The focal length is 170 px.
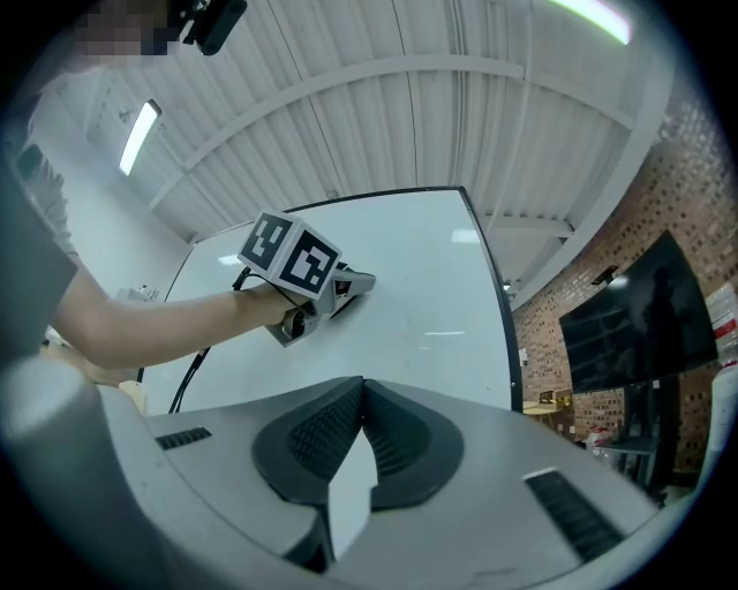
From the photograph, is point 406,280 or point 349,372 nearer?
point 349,372

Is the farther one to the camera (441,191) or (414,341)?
(441,191)

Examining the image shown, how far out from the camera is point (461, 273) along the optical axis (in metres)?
0.269

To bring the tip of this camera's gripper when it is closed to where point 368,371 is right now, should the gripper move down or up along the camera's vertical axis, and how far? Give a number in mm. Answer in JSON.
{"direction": "down", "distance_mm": 58}

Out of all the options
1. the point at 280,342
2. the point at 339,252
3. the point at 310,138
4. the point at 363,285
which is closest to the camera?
the point at 339,252

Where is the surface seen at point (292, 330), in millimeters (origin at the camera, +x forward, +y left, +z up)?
(215, 99, -49)

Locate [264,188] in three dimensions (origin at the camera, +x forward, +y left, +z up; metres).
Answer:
(1.410, 1.013, 1.027)

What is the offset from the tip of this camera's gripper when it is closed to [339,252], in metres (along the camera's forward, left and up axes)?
(0.075, 0.024, 0.096)

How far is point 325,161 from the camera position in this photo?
120.5cm

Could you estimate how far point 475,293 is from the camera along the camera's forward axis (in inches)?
9.81

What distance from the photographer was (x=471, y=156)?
102.0 cm

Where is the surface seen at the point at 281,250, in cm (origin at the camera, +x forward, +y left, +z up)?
(13.9, 7.4, 3.7)

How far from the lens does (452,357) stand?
21.8cm

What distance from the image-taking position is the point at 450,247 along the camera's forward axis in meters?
0.295

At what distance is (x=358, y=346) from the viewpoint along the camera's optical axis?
10.02 inches

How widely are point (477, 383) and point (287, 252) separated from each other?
0.272 m

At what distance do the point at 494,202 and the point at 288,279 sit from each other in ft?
6.339

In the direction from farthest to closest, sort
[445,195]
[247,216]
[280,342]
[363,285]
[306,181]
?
[247,216]
[306,181]
[445,195]
[363,285]
[280,342]

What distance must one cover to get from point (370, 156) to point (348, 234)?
48.32 inches

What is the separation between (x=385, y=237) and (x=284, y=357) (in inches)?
11.44

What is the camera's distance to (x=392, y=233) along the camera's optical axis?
0.338 metres

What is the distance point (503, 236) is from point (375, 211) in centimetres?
186.6

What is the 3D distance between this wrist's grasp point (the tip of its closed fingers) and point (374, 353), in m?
0.143

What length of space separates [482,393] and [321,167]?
1683 mm

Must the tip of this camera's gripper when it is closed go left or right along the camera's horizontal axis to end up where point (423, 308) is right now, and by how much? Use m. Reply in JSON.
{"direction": "right", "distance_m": 0.092}

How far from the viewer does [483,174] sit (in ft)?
3.705

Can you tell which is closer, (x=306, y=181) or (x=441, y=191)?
(x=441, y=191)
